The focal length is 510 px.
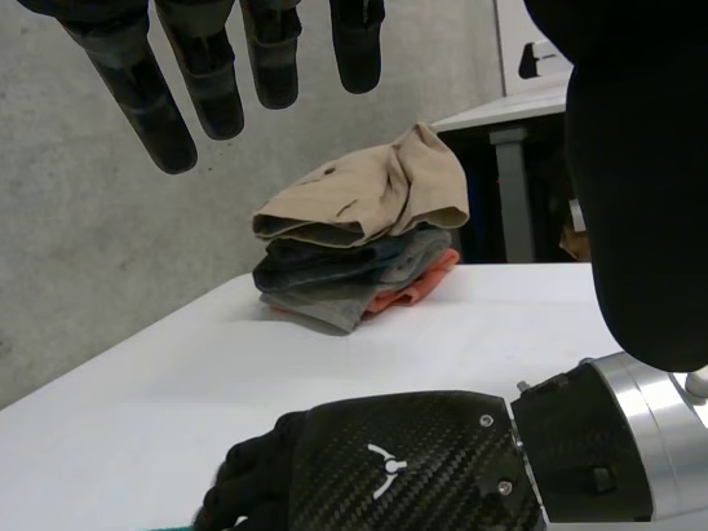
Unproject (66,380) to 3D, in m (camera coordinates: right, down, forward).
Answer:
(-0.390, 0.157, 0.695)

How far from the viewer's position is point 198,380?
0.597 metres

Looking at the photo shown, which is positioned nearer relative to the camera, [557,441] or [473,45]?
[557,441]

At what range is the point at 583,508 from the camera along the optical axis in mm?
196

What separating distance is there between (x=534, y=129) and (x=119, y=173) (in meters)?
1.114

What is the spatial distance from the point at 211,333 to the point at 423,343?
0.330m

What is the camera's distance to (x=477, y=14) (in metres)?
2.258

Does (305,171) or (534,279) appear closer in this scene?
(534,279)

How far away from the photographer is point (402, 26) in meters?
1.628

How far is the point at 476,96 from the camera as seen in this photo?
7.501 feet

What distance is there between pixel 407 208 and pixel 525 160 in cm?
96.9

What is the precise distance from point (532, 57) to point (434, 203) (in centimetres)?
178.9

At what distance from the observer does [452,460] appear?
0.590 feet

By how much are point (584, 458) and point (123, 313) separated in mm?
754

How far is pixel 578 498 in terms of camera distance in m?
0.194

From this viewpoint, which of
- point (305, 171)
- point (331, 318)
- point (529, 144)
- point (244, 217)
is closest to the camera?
point (331, 318)

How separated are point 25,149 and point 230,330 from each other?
35.7 cm

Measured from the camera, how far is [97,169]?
0.765 metres

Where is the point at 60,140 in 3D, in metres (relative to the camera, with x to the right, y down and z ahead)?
(-0.407, -0.174, 0.721)

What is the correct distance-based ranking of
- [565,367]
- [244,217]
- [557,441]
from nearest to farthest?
[557,441] < [565,367] < [244,217]

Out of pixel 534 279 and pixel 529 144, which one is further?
pixel 529 144

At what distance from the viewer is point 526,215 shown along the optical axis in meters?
1.459

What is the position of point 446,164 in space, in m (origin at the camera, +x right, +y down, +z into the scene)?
(0.111, -0.120, 0.607)
